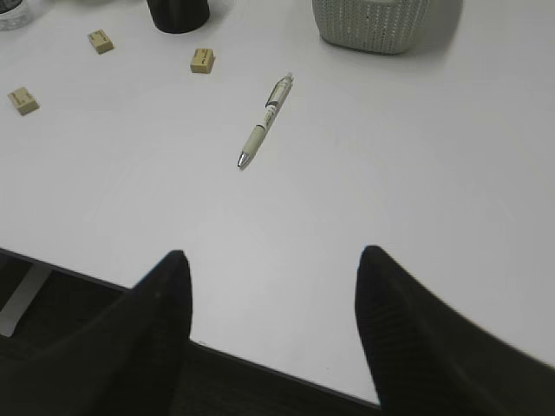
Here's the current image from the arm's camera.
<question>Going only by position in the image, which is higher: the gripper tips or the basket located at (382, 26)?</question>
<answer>the basket located at (382, 26)</answer>
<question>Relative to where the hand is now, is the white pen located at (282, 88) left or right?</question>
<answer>right</answer>
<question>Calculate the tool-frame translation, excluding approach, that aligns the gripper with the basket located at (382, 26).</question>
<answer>right: 4.9 inches; up: 1.8 inches</answer>
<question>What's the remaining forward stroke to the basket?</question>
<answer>15.5 inches</answer>
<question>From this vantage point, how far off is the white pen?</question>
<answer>18.8 inches</answer>
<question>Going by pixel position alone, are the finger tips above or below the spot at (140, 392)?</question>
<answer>above</answer>
